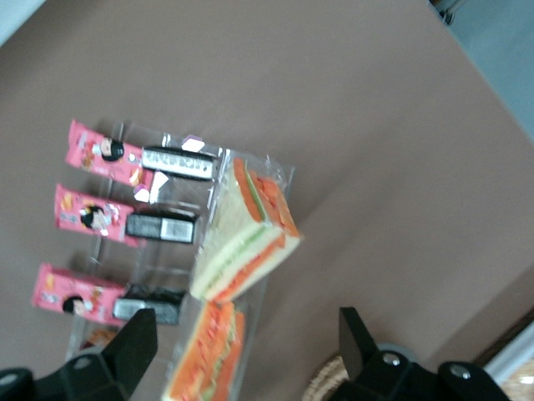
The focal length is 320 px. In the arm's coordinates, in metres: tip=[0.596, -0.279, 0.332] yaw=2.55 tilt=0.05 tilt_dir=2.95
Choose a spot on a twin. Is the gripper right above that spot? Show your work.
Twin: pixel (250, 230)
Where the gripper would land: (253, 253)
Offset right in the image ≈ -0.001 m
Offset up in the image ≈ 0.022 m
Image right, in the arm's axes = (cos(yaw), sin(yaw)) = (cos(2.55), sin(2.55)) = (-0.830, 0.558)
Image up, in the arm's axes = (-sin(yaw), cos(yaw)) = (-0.558, -0.830)
Move = offset right × image right + offset up × image up = -0.001 × (-0.830, 0.558) + 0.022 × (-0.558, -0.830) = (-0.011, -0.019) m
Goal = tip + move = (0.596, -0.279) + (-0.011, -0.019) = (0.585, -0.298) m
Distance to move = √((-0.011)² + (-0.019)²) = 0.022 m
Lined up (within 0.02 m)? 0.022 ≥ 0.02, so no
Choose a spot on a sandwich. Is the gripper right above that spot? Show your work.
Sandwich: pixel (209, 351)
Where the gripper would land: (253, 253)
Offset right in the image ≈ -0.044 m
Offset up in the image ≈ -0.098 m
Image right, in the arm's axes = (cos(yaw), sin(yaw)) = (cos(2.55), sin(2.55)) = (-0.830, 0.558)
Image up, in the arm's axes = (-sin(yaw), cos(yaw)) = (-0.558, -0.830)
Move = offset right × image right + offset up × image up = -0.044 × (-0.830, 0.558) + (-0.098) × (-0.558, -0.830) = (0.091, 0.057) m
Goal = tip + move = (0.596, -0.279) + (0.091, 0.057) = (0.687, -0.222) m
Distance to move = √(0.091² + 0.057²) = 0.107 m
Lined up (within 0.02 m)? 0.107 ≥ 0.02, so no
